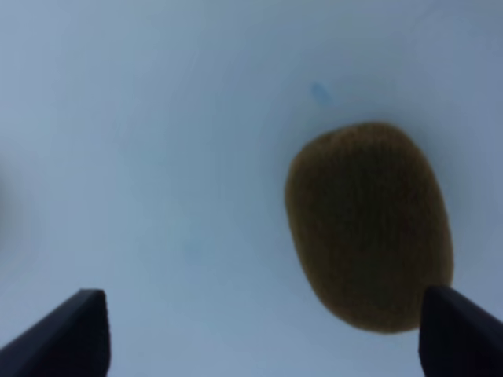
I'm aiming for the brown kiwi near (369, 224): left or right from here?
right
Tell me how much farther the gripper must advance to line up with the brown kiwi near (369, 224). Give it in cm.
7.6
